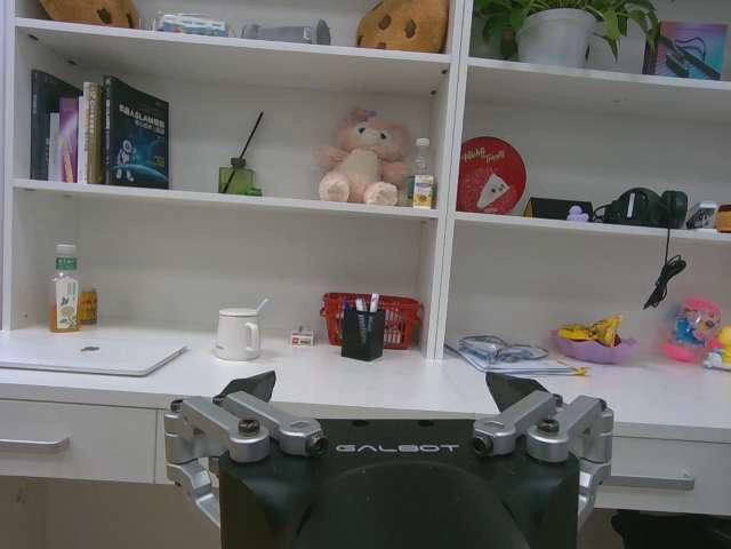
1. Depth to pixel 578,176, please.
approx. 1258 mm
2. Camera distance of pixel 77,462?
approx. 702 mm
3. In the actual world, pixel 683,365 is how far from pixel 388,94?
approx. 1072 mm
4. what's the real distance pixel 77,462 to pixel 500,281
approx. 1064 mm
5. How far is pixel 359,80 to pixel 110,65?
approx. 648 mm
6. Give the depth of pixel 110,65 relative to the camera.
approx. 1147 mm
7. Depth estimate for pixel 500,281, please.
approx. 1274 mm
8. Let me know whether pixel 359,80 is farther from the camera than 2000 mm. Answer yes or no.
no
